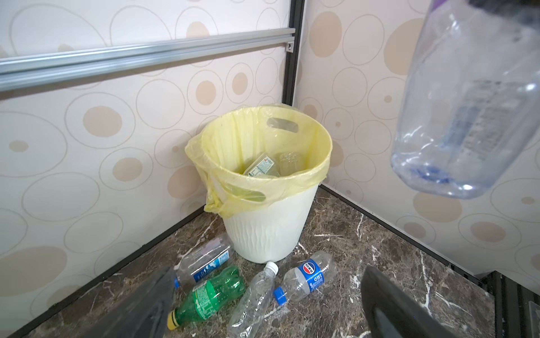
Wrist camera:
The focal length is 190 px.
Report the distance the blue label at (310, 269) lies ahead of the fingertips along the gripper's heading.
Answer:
Approximately 0.229 m
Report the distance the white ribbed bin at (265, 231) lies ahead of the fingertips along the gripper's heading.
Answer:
Approximately 0.232 m
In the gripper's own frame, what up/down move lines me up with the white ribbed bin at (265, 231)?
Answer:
Down by 0.194 m
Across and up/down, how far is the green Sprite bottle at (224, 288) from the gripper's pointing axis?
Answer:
Left by 0.089 m and down by 0.298 m
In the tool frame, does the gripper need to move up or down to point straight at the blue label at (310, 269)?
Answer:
Down
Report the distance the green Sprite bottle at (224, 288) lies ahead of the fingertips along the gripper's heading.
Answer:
Approximately 0.190 m
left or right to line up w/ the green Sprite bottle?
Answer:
Left
